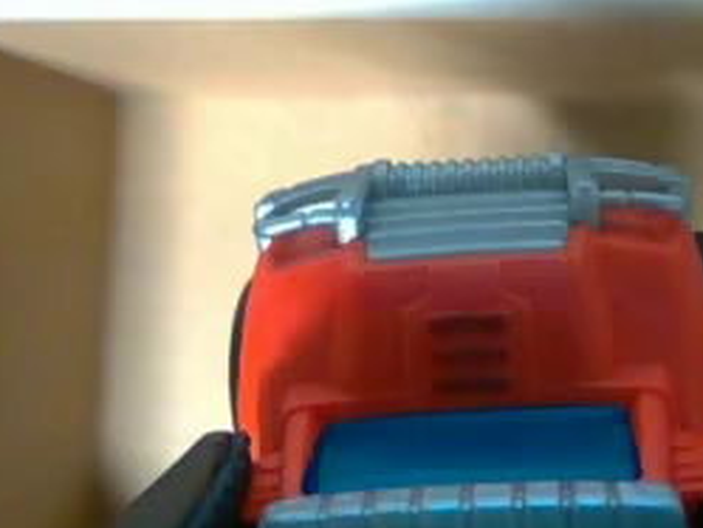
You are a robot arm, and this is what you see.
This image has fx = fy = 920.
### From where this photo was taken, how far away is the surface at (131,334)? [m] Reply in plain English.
The surface at (131,334) sits 0.275 m from the camera.

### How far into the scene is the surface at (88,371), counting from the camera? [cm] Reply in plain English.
The estimated depth of the surface at (88,371) from the camera is 26.6 cm.

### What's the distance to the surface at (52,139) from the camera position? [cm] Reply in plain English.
The distance from the camera to the surface at (52,139) is 23.1 cm.

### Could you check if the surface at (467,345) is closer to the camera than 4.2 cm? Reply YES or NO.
NO.

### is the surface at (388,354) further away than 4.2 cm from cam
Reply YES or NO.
YES.

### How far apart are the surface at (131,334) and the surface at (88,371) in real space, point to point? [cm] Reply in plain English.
As the crow flies, the surface at (131,334) to the surface at (88,371) is 1.6 cm.

